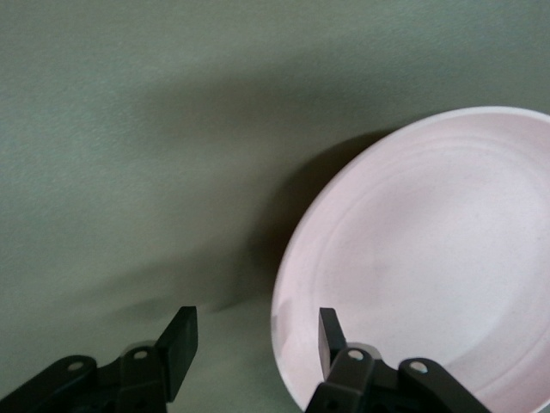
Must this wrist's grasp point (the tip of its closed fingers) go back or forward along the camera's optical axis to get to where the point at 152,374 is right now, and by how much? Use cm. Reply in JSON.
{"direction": "back", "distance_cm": 6.5}

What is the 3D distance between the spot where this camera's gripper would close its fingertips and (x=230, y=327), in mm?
20

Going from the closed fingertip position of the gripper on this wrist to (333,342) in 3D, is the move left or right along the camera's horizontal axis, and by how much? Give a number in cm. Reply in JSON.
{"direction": "right", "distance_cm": 3.1}

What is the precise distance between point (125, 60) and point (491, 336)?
0.250 m

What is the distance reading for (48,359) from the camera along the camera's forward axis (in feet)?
0.541

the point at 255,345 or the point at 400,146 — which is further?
the point at 255,345

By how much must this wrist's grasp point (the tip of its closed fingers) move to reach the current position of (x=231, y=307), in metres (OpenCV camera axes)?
(-0.014, -0.011, 0.011)

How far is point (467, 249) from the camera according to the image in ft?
0.618

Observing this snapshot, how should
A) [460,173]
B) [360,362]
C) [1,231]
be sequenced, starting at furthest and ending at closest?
[460,173]
[1,231]
[360,362]

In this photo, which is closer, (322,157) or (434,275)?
(322,157)

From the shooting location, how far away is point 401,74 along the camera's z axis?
0.160 metres

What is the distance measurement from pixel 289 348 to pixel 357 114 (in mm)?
117

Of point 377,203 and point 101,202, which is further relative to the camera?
point 377,203

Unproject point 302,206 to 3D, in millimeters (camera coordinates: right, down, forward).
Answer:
(13, -2, 168)

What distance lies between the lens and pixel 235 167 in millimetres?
157

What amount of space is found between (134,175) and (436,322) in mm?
184

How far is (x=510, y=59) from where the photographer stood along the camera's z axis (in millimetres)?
168

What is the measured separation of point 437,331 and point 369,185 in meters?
0.104

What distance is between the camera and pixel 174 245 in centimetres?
16.1

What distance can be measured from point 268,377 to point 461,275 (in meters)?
0.126

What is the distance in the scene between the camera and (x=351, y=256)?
175mm

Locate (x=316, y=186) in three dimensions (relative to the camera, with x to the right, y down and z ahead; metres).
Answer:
(0.020, -0.012, 0.167)

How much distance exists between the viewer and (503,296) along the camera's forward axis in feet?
0.658

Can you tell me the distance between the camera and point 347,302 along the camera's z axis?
18.2cm

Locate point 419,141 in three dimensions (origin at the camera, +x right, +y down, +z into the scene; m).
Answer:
(0.069, -0.033, 0.161)

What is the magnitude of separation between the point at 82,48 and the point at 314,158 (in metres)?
0.109

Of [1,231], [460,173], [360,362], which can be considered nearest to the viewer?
[360,362]
